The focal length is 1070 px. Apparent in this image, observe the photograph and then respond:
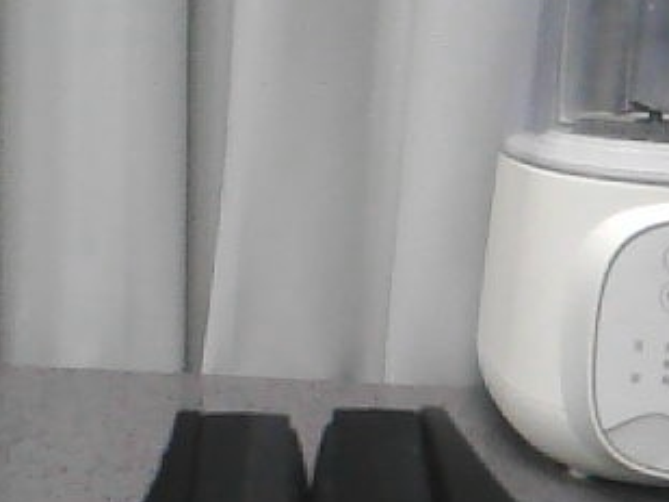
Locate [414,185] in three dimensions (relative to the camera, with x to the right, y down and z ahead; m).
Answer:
(0.052, -0.043, 0.704)

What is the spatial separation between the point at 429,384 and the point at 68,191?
273 millimetres

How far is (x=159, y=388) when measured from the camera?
688 millimetres

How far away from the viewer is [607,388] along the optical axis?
53.6 cm

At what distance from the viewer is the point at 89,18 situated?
682 millimetres

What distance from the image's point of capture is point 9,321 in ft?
2.38

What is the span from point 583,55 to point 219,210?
0.25 metres

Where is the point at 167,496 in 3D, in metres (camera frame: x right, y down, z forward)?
(-0.015, 0.021, 0.095)

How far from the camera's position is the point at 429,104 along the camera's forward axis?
27.36 inches

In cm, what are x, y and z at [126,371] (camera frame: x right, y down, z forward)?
(-13.8, 8.0, 71.7)

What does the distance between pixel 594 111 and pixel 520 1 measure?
84 millimetres

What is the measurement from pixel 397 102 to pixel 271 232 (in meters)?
0.12

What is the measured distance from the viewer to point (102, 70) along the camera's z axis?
26.98 inches

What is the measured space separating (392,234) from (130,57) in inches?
8.22

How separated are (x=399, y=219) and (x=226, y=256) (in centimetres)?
11.7

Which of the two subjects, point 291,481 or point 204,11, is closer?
point 291,481

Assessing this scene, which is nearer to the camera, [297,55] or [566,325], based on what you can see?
[566,325]

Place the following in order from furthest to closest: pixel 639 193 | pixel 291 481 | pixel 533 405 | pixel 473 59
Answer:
1. pixel 473 59
2. pixel 533 405
3. pixel 639 193
4. pixel 291 481

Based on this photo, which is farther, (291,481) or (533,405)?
(533,405)

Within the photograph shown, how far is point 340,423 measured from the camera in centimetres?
10.9

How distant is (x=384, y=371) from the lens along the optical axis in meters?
0.73

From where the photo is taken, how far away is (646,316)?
0.53 meters

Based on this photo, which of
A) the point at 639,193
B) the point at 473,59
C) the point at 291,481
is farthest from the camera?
the point at 473,59
